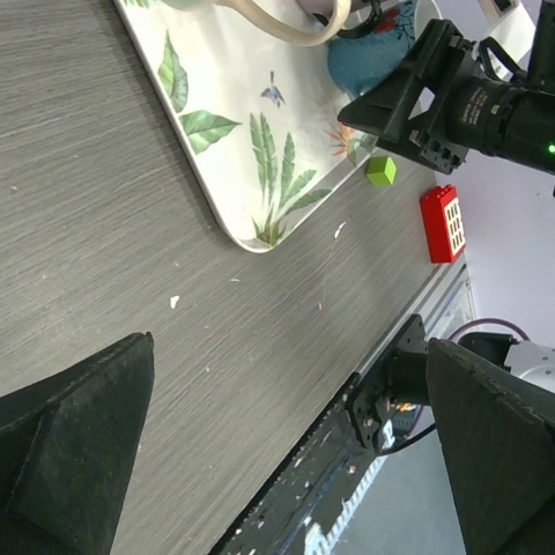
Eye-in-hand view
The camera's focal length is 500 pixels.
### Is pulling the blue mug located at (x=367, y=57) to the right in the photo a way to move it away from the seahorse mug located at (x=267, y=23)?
yes

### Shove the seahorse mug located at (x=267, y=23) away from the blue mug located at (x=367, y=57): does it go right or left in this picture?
left

